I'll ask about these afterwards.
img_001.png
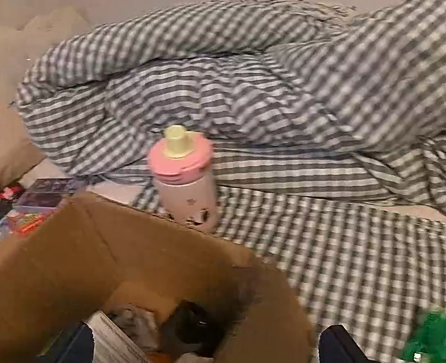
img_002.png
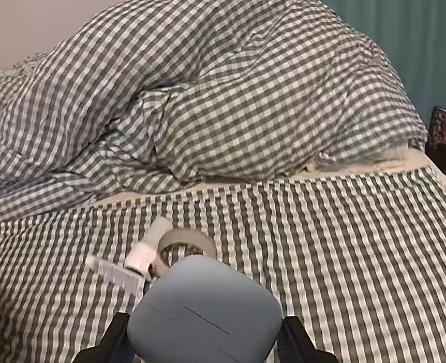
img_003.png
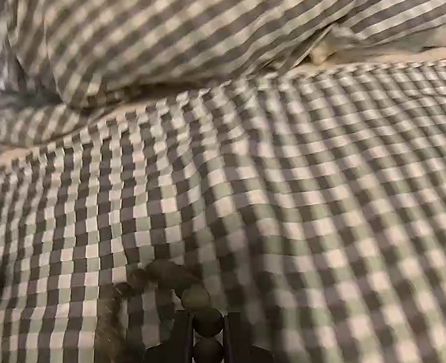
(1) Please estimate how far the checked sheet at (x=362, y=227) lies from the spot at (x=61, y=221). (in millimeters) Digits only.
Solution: 199
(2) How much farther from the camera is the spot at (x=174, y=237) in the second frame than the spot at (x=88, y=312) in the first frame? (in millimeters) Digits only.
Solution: 102
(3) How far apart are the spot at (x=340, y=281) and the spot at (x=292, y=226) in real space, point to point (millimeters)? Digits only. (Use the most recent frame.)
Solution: 41
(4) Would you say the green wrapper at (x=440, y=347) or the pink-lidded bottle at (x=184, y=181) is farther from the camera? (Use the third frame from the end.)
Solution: pink-lidded bottle
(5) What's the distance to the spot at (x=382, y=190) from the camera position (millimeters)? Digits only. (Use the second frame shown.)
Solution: 503
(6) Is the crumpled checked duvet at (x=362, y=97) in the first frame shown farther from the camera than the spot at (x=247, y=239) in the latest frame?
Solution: yes
